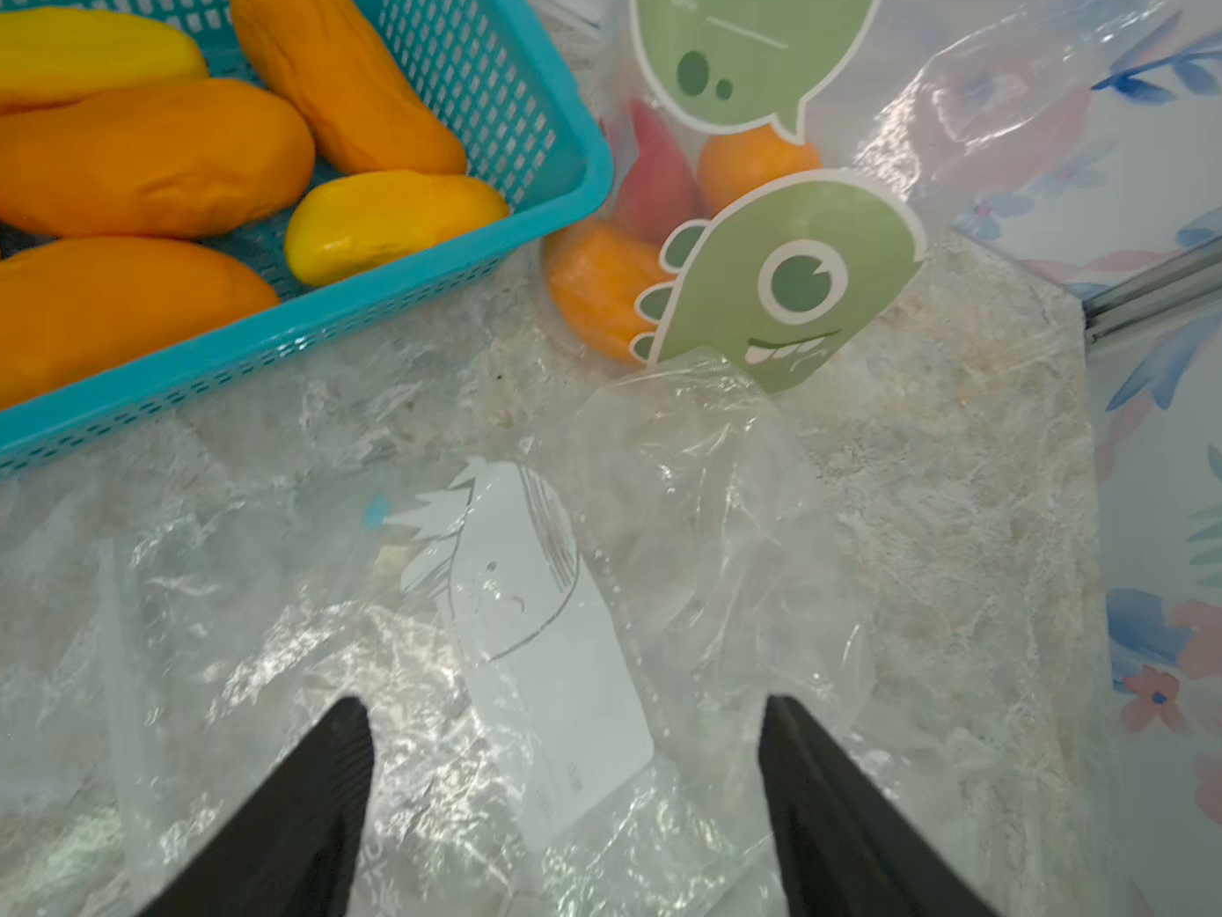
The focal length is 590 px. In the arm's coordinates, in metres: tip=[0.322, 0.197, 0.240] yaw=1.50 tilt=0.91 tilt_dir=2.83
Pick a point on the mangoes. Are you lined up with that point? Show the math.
Mangoes: at (135, 157)
Going straight down, the gripper lands at: (445, 682)
Offset right in the picture ~ -0.169 m
Offset up in the picture ~ 0.210 m
Picture right, in the arm's axes = (cos(yaw), sin(yaw)) = (cos(1.50), sin(1.50)) = (0.071, 0.997)
Picture up, in the arm's axes = (-sin(yaw), cos(yaw)) = (-0.997, 0.071)
Move = offset right * picture right + offset up * picture up = -0.169 * (0.071, 0.997) + 0.210 * (-0.997, 0.071) = (-0.221, -0.154) m
Target = tip + move = (0.322, 0.197) + (-0.221, -0.154) = (0.101, 0.043) m
Length of the move = sqrt((-0.221)**2 + (-0.154)**2) = 0.269 m
Lined up (within 0.02 m)? 0.269 >= 0.02, so no
